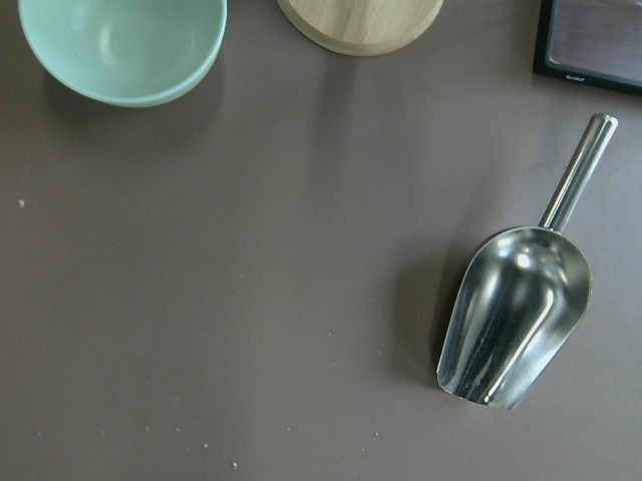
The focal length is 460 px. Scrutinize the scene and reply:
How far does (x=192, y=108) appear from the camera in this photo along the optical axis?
1.205ft

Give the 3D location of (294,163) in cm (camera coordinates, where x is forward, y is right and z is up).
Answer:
(37.3, -2.2, 6.1)

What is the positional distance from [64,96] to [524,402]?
442mm

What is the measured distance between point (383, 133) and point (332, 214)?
8.0cm

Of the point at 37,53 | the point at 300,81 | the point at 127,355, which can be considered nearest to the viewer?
the point at 37,53

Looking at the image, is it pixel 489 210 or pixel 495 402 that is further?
pixel 489 210

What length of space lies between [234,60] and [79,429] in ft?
1.01

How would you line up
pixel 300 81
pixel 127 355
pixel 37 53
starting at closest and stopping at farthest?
1. pixel 37 53
2. pixel 127 355
3. pixel 300 81

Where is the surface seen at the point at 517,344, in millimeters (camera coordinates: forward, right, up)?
(361, 152, -82)

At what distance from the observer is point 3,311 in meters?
0.35

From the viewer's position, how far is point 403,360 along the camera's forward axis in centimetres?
37.5

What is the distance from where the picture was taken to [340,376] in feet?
1.21

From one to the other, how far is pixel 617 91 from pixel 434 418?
0.32 m

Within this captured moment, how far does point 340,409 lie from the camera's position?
368 mm

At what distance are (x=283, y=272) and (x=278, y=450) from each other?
0.456 ft

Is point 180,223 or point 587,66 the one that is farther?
point 587,66

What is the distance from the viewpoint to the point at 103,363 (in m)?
0.35

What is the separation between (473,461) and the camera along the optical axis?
14.83 inches

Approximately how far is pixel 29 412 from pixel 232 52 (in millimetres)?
317

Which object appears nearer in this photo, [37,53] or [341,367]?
[37,53]

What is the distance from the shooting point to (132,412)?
352mm

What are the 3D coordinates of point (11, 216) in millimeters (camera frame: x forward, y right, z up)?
(350, -235, 17)

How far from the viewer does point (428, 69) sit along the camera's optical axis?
1.275ft
